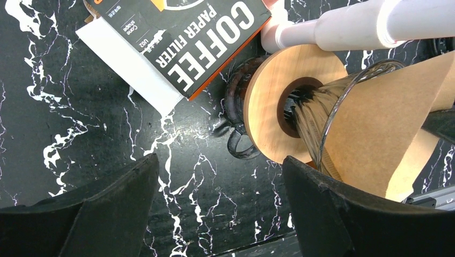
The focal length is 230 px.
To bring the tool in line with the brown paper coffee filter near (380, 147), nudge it right.
